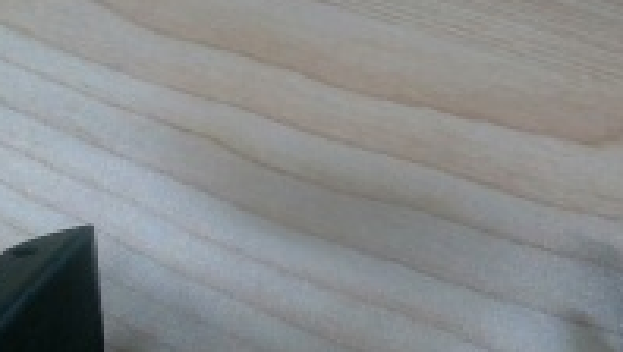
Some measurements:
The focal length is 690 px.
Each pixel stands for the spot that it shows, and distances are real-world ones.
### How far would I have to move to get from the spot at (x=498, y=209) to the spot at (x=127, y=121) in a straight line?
67 millimeters.

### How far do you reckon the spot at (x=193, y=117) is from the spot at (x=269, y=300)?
39 millimeters.

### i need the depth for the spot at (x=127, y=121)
125 millimeters.

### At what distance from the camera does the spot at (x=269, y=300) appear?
106 millimeters.

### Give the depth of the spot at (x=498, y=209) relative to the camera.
115 millimeters.

